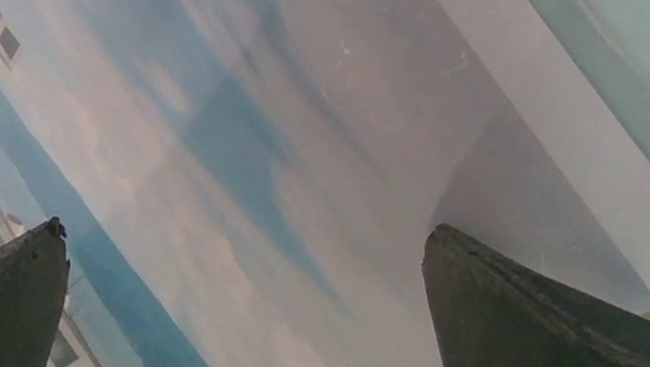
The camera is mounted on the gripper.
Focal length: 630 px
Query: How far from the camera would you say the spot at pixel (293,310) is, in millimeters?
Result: 190 mm
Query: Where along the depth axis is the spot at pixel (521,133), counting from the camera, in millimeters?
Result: 138 mm
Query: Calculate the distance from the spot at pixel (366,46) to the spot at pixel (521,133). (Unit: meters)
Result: 0.039 m
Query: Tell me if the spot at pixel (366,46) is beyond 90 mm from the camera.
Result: Yes
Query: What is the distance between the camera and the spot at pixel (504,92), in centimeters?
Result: 13.6 cm
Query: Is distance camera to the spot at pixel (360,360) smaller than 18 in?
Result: Yes
